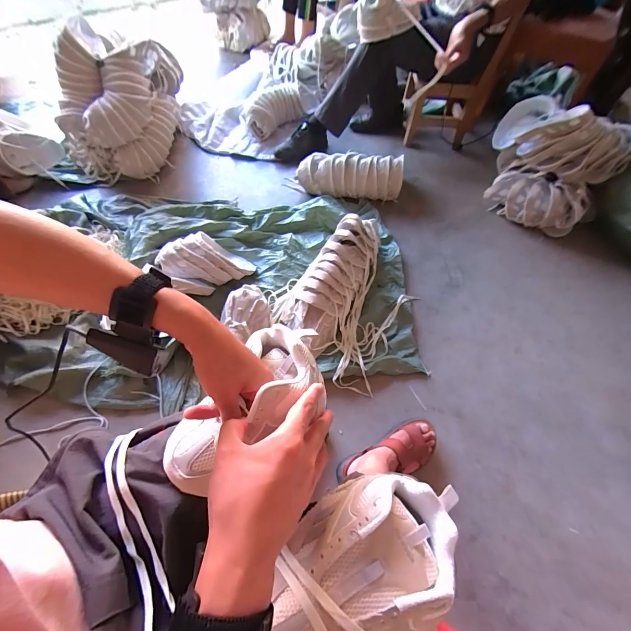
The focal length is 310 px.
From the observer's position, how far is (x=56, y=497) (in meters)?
0.363

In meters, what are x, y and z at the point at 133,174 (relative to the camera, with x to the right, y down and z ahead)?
(-0.733, -0.567, 1.244)

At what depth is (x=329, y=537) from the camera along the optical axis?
0.307 m

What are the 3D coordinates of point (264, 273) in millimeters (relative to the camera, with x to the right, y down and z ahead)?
(-174, -143, 1058)

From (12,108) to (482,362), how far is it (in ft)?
7.242

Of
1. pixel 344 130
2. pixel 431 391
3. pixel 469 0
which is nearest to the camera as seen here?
pixel 431 391

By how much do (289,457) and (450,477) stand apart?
0.713 m

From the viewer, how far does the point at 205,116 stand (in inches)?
57.15

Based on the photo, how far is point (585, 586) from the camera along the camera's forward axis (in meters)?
0.678

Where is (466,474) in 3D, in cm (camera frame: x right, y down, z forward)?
(38.7, 40.9, 78.7)

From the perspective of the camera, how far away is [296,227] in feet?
3.861

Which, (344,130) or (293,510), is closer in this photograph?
(293,510)

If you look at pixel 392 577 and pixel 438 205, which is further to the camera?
pixel 438 205

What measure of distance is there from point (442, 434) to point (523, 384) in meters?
0.308

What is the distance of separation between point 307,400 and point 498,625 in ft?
2.569

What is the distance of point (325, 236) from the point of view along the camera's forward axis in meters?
1.146

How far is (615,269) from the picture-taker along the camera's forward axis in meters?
1.107

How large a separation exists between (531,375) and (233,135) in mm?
1524

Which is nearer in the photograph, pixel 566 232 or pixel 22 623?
pixel 22 623

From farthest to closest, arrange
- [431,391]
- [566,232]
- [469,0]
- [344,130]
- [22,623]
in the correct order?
[344,130], [566,232], [469,0], [431,391], [22,623]

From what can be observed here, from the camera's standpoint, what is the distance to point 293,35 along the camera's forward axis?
1.758 m

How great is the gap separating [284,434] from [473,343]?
887 millimetres

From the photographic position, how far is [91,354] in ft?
2.854
